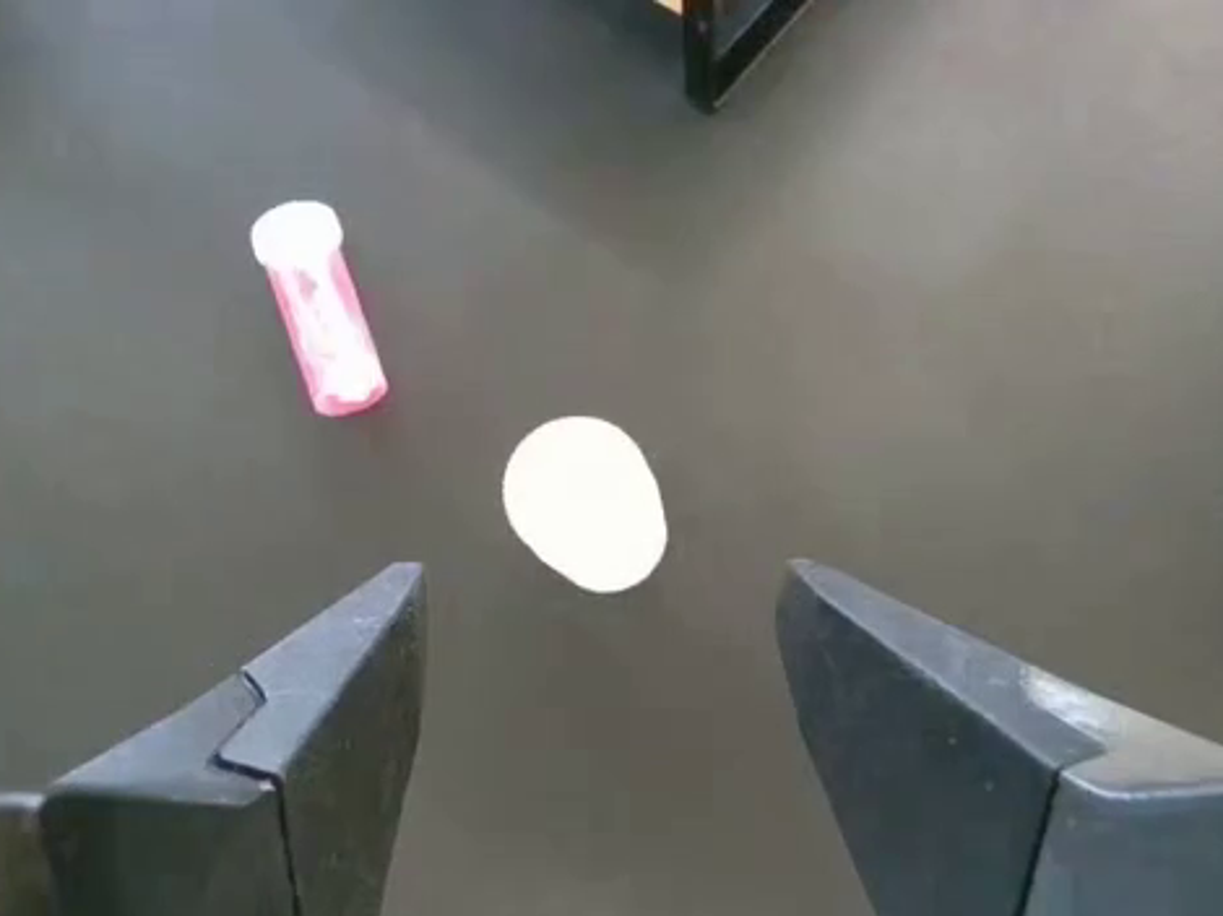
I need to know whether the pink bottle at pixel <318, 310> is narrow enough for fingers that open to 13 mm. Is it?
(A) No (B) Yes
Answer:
(A) No
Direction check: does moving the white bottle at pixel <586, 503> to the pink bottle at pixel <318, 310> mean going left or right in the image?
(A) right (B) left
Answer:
(B) left
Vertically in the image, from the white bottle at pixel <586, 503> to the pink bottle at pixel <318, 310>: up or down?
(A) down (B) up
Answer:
(B) up
